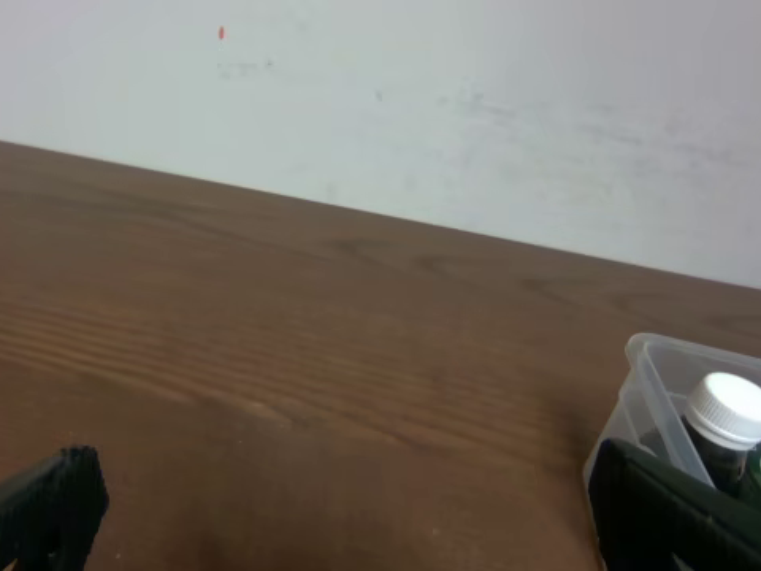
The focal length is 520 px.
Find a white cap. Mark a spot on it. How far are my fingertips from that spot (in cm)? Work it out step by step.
Where the fingertips would meet: at (330, 469), depth ~ 9.5 cm
White cap: at (731, 413), depth ~ 22.0 cm
Forward = object depth - fingertip depth = 22.0 - 9.5 = 12.5 cm
Right of the fingertips ~ 17.2 cm
Down from the fingertips ~ 2.1 cm
Distance = sqrt(forward**2 + right**2 + down**2) = sqrt(12.5**2 + 17.2**2 + 2.1**2) = 21.4 cm
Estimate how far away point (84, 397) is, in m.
0.316
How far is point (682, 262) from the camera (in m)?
0.605
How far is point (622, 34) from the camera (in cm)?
49.6
